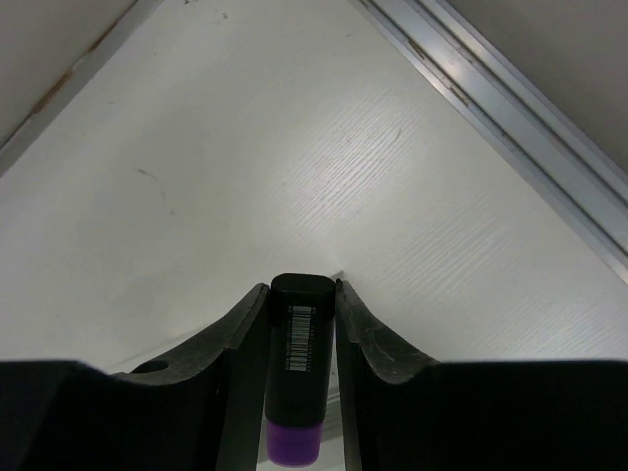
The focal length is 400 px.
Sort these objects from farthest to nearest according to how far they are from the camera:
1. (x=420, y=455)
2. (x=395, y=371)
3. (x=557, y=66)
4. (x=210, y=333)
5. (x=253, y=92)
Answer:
(x=253, y=92)
(x=557, y=66)
(x=210, y=333)
(x=395, y=371)
(x=420, y=455)

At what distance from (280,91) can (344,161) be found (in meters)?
0.09

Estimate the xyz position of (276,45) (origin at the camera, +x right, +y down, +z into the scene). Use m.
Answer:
(-0.036, -0.182, 0.379)

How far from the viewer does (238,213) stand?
38.3cm

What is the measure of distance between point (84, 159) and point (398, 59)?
33.3cm

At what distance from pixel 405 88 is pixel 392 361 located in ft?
1.08

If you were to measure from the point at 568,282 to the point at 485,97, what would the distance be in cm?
17.5

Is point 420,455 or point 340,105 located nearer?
point 420,455

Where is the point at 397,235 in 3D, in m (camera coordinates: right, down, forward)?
(0.075, 0.000, 0.356)

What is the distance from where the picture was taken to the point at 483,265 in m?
0.34

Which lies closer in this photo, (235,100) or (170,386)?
(170,386)

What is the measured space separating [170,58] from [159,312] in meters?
0.26

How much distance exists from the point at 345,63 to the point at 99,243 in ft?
1.00

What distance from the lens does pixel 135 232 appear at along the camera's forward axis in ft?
1.32

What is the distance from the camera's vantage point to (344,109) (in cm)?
36.6

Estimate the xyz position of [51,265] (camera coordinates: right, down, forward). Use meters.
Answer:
(-0.281, 0.032, 0.421)

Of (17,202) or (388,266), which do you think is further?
(17,202)

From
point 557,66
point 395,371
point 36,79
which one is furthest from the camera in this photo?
point 36,79

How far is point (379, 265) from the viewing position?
359 millimetres

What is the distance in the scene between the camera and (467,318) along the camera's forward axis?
0.34 m

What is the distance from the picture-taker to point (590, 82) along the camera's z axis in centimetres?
29.7

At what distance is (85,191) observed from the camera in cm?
41.5

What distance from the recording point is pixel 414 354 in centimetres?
8.1
